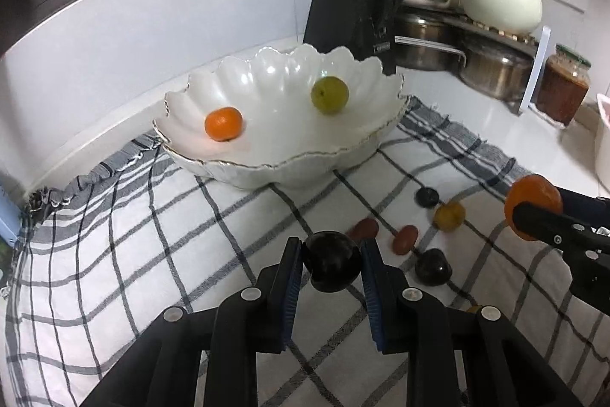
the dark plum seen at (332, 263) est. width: 2.5 cm.
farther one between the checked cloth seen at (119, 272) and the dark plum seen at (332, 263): The checked cloth.
